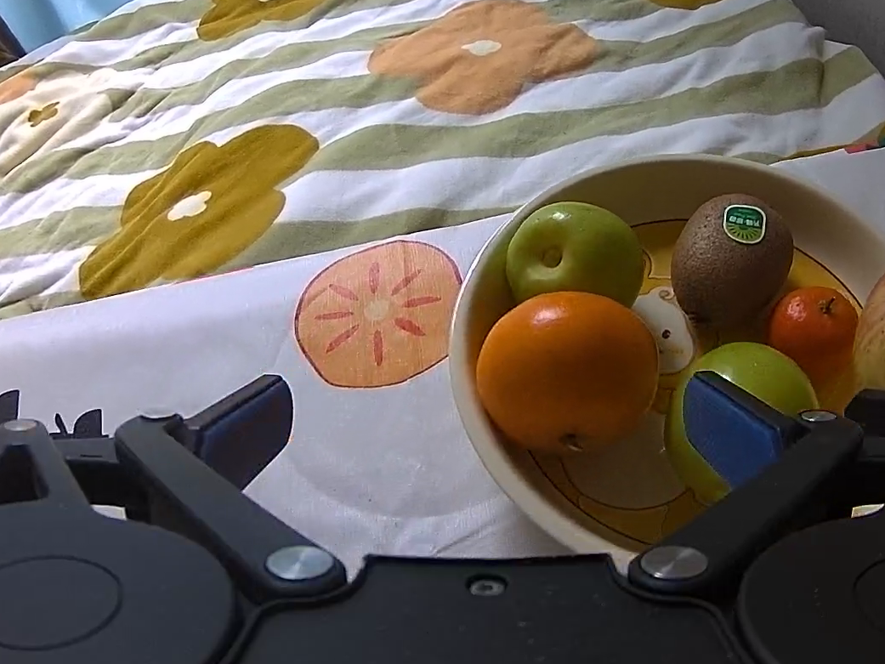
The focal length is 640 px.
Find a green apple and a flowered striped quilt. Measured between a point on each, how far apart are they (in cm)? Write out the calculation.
Green apple: at (570, 251), depth ≈ 23.2 cm
Flowered striped quilt: at (412, 88), depth ≈ 74.3 cm
Offset in the image plane ≈ 21.9 cm
Depth offset = 74.3 - 23.2 = 51.1 cm
Total distance = sqrt(offset in the image plane^2 + depth offset^2) = sqrt(21.9^2 + 51.1^2) = 55.6 cm
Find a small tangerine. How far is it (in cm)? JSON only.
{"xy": [813, 323], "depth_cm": 21.8}
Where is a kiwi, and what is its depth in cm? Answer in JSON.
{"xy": [733, 251], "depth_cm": 23.8}
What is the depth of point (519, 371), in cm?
19.5
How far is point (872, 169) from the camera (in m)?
0.32
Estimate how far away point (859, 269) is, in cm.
25.1
